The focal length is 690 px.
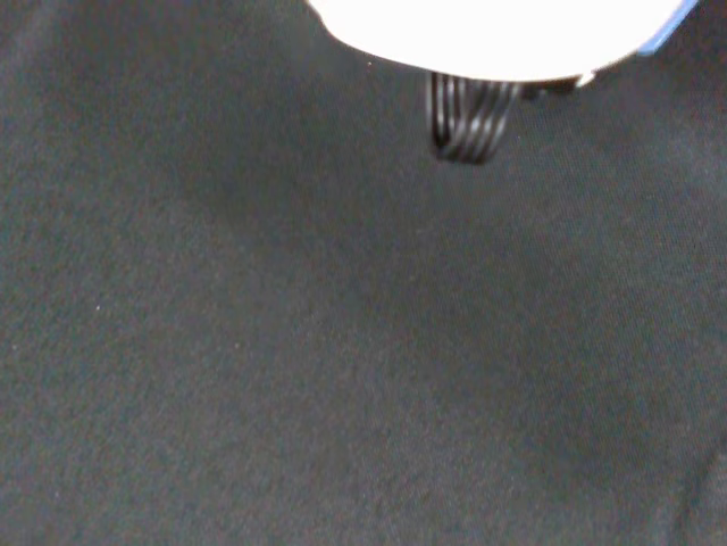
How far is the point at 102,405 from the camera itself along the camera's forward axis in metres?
0.210

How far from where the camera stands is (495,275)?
0.199 metres

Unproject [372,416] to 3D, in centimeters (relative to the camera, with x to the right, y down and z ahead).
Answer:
(0.2, 4.2, 20.2)

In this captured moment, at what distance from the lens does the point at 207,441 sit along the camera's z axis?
206 mm

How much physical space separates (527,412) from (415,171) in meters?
0.076

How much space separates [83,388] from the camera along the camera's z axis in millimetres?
211

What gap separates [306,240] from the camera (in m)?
0.206

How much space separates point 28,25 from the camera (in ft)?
0.712

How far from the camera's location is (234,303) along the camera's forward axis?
0.207 meters

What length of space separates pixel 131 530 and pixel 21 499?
3.6 centimetres

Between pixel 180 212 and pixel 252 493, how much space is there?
8.6 cm

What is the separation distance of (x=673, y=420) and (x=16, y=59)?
0.728ft

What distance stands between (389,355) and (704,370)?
0.285 ft

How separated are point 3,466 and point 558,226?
180 millimetres

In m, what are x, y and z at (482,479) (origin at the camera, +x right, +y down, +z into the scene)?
(0.033, 0.058, 0.198)

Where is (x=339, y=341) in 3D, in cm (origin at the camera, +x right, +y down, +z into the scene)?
(-0.8, 2.0, 20.4)

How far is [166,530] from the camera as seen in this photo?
0.678ft

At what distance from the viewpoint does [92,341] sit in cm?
21.1
